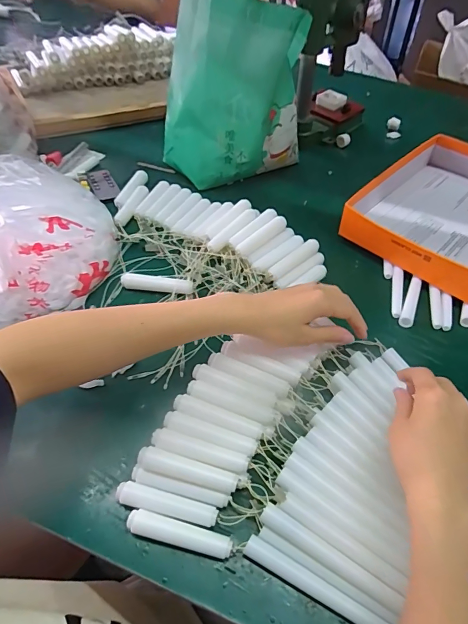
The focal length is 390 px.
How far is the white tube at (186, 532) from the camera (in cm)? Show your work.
Endpoints: (127, 518), (231, 551)
Real span ≈ 9.3 cm
Apparent span = √((231 − 127)² + (551 − 518)²) = 109 px
Distance from the camera = focal length × real span ÷ apparent span = 390 × 9.3 ÷ 109 = 33.3 cm
